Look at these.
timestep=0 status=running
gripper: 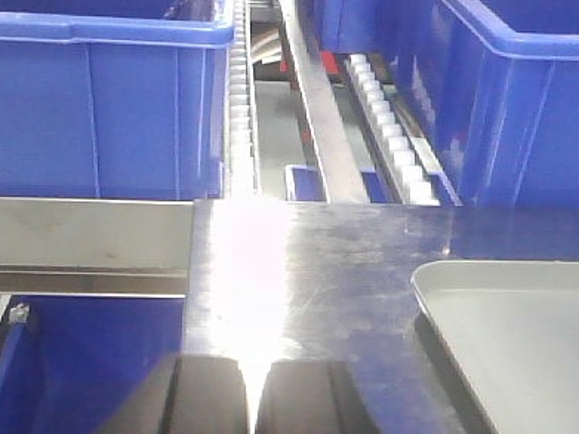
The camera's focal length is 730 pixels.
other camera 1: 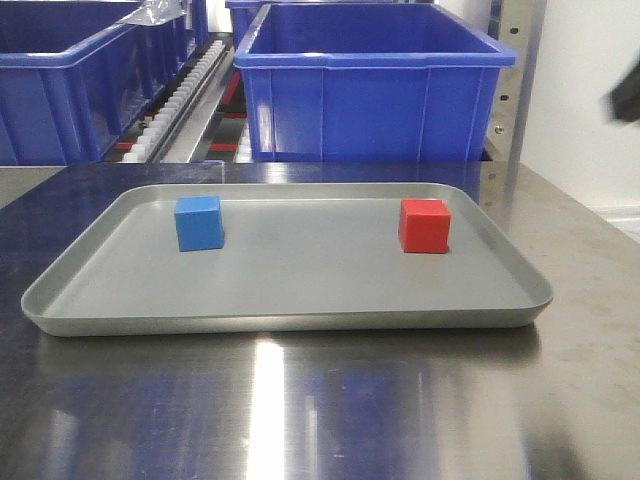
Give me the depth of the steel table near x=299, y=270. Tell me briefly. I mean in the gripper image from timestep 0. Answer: It's about 48.0 cm away.
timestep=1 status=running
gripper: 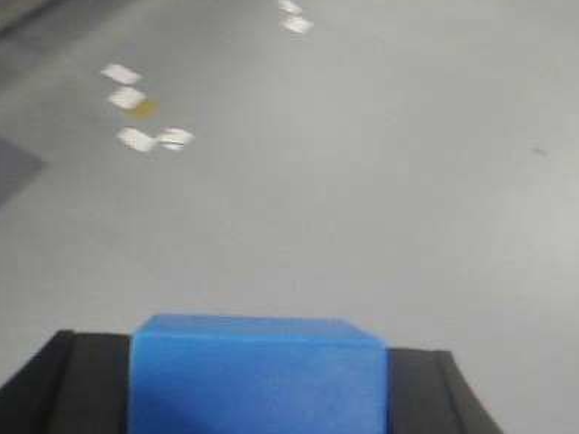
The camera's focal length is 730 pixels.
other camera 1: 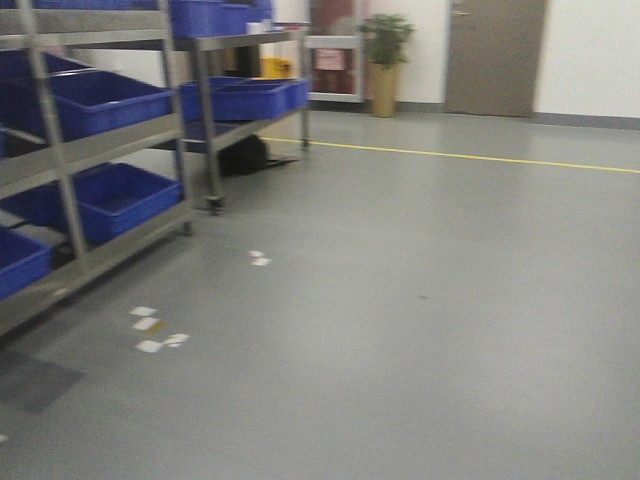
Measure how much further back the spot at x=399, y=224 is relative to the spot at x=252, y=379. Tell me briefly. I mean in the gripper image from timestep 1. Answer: Something like 126.5 cm.
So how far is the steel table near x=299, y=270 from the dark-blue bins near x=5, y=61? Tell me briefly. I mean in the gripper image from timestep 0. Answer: Around 26.3 cm.
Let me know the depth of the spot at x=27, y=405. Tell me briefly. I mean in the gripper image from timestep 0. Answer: Close to 105.4 cm.
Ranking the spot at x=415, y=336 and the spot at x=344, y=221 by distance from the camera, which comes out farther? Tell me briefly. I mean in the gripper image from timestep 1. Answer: I'd go with the spot at x=344, y=221.
